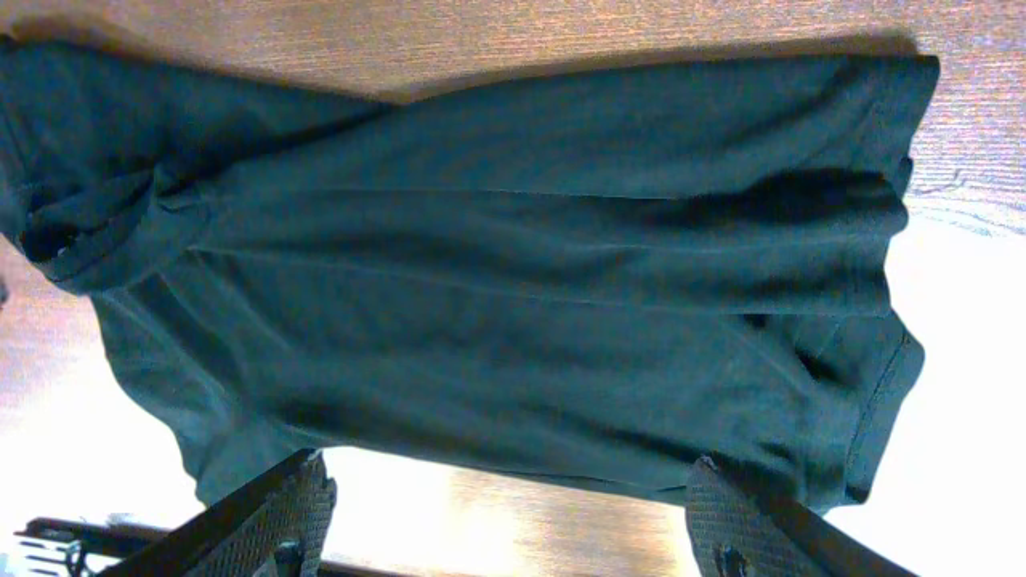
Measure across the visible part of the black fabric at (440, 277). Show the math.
Real span ≈ 49.7 cm
Endpoints: (43, 271), (885, 285)
Span in pixels = √((885 - 43)² + (285 - 271)²) = 842 px
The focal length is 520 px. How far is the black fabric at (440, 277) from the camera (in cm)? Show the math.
Distance from the camera = focal length × real span / span in pixels = 520 × 49.7 / 842 = 30.7 cm
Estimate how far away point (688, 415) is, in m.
0.337
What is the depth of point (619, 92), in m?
0.276
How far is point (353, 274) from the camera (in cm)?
35.8
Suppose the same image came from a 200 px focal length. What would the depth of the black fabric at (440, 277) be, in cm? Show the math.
Distance from the camera = focal length × real span / span in pixels = 200 × 49.7 / 842 = 11.8 cm
